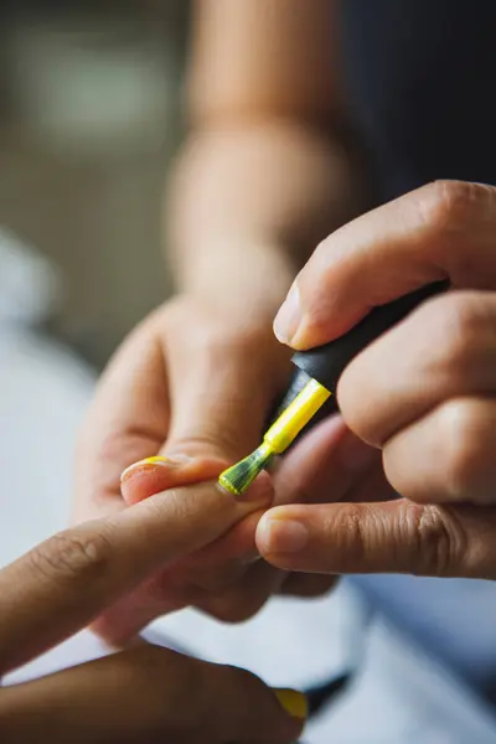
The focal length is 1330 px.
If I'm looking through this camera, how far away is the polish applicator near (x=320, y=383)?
Around 0.228m.
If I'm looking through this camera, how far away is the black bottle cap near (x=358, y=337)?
Around 0.223m.
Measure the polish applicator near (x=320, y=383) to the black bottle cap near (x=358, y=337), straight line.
~0.011m
